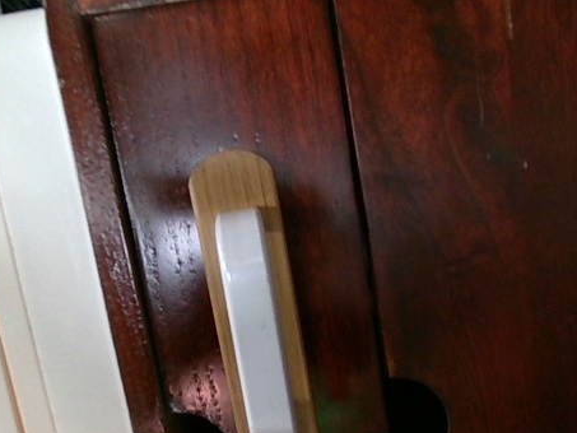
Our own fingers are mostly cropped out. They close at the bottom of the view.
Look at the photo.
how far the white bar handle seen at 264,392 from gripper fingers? roughly 0.026m
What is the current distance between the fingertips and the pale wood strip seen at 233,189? roughly 0.080m
